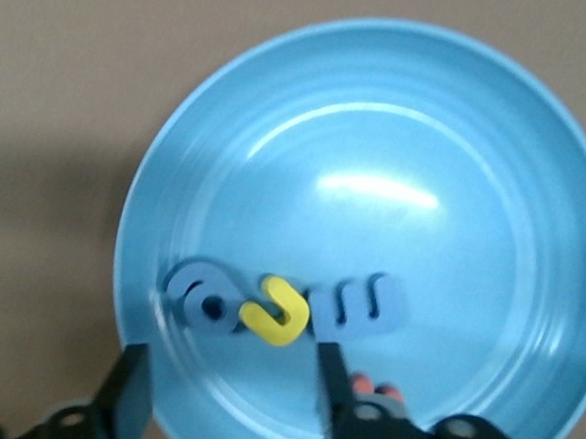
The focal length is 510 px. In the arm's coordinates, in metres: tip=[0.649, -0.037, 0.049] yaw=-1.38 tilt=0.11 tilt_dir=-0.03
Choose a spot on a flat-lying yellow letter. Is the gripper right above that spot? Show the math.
Flat-lying yellow letter: at (295, 319)
Going straight down, the gripper lands at: (236, 326)
Gap right in the picture ≈ 0.024 m
Gap up in the picture ≈ 0.003 m
Picture right, in the arm's axes = (cos(yaw), sin(yaw)) = (cos(-1.38), sin(-1.38)) = (0.190, -0.982)
Picture up, in the arm's axes = (-sin(yaw), cos(yaw)) = (0.982, 0.190)
Move = gap right * picture right + gap up * picture up = 0.024 * (0.190, -0.982) + 0.003 * (0.982, 0.190) = (0.008, -0.023) m
New position = tip + move = (0.649, -0.037) + (0.008, -0.023) = (0.657, -0.060) m
Distance to move = sqrt(0.008^2 + (-0.023)^2) = 0.024 m
Lined up (within 0.02 m)? 0.024 >= 0.02, so no
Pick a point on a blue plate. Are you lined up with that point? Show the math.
Blue plate: at (472, 126)
Going straight down, the gripper lands at: (236, 326)
Gap right in the picture ≈ 0.099 m
Gap up in the picture ≈ 0.081 m
Picture right, in the arm's axes = (cos(yaw), sin(yaw)) = (cos(-1.38), sin(-1.38)) = (0.190, -0.982)
Picture up, in the arm's axes = (-sin(yaw), cos(yaw)) = (0.982, 0.190)
Move = gap right * picture right + gap up * picture up = 0.099 * (0.190, -0.982) + 0.081 * (0.982, 0.190) = (0.098, -0.082) m
New position = tip + move = (0.649, -0.037) + (0.098, -0.082) = (0.747, -0.119) m
Distance to move = sqrt(0.098^2 + (-0.082)^2) = 0.128 m
Lined up (within 0.02 m)? 0.128 >= 0.02, so no
